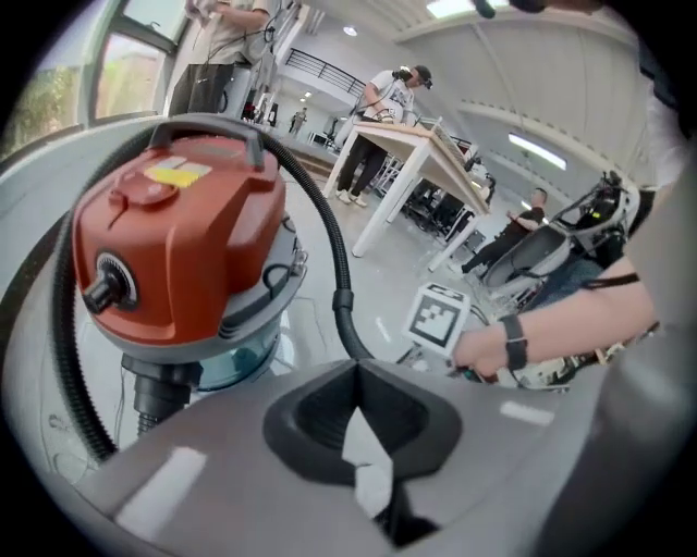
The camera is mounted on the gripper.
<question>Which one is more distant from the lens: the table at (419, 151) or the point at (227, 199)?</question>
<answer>the table at (419, 151)</answer>
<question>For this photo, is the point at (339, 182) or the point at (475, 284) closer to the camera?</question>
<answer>the point at (339, 182)</answer>
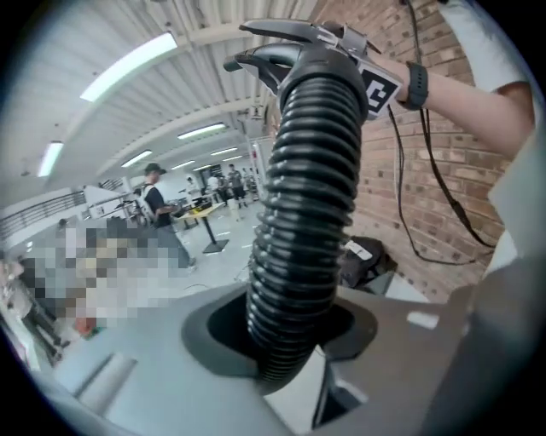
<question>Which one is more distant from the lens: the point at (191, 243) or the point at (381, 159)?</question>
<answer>the point at (191, 243)</answer>
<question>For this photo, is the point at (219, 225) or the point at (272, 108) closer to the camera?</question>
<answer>the point at (272, 108)</answer>
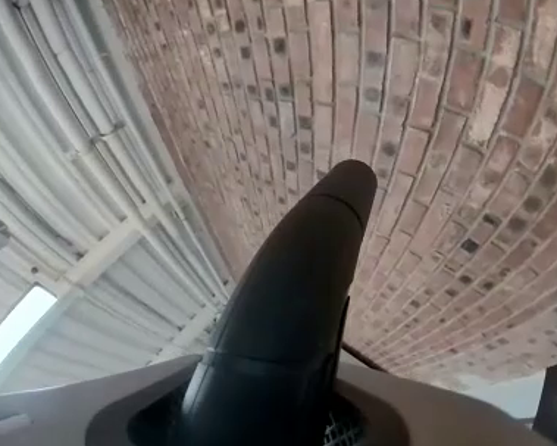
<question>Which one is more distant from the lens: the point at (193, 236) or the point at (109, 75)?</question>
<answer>the point at (193, 236)</answer>
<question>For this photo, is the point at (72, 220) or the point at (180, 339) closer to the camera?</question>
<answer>the point at (72, 220)</answer>
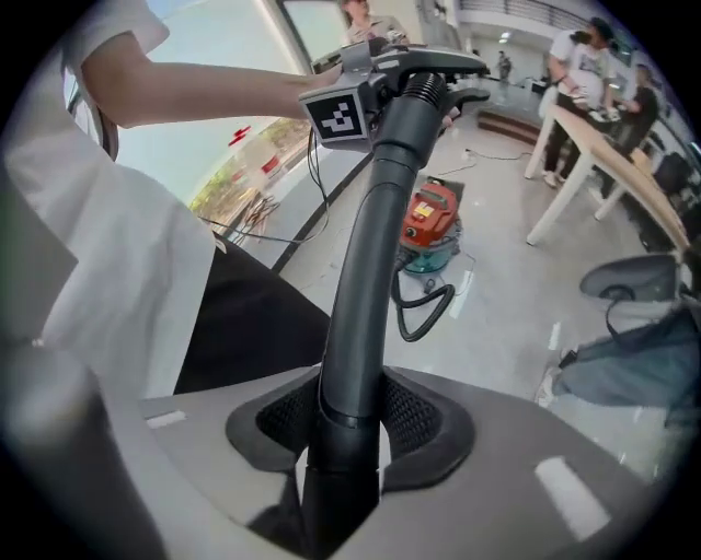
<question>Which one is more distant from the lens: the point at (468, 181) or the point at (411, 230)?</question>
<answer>the point at (468, 181)</answer>
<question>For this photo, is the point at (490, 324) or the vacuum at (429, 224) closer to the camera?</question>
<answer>the vacuum at (429, 224)</answer>
